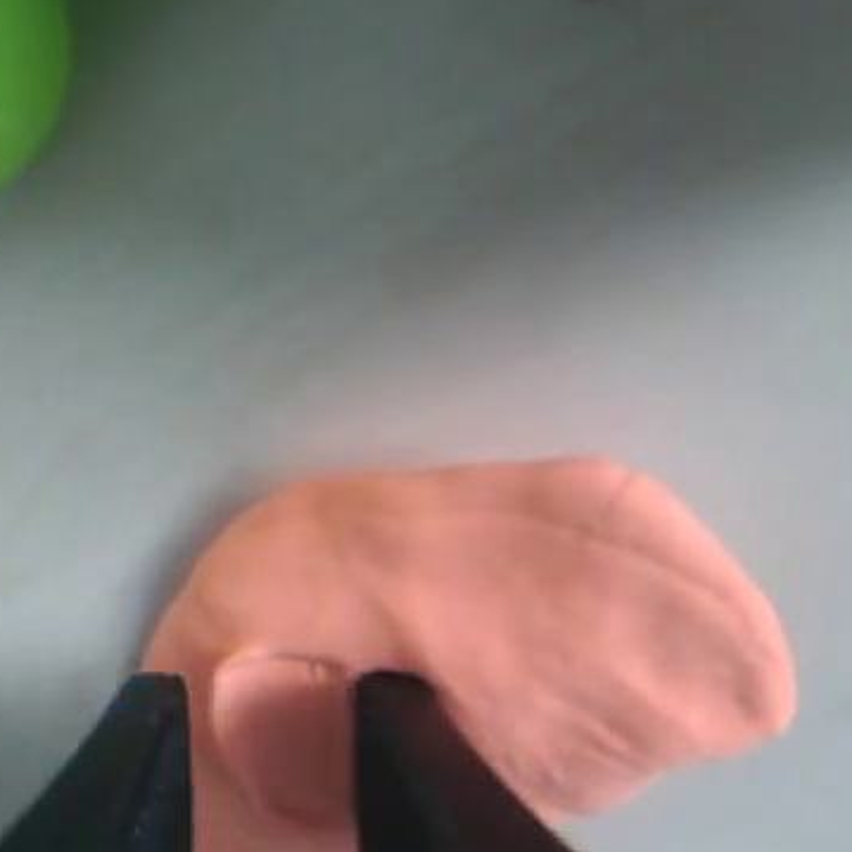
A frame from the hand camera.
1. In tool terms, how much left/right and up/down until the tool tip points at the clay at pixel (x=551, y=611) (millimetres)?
25 mm to the right; 19 mm up.
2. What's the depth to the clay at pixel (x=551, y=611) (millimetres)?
About 111 mm.
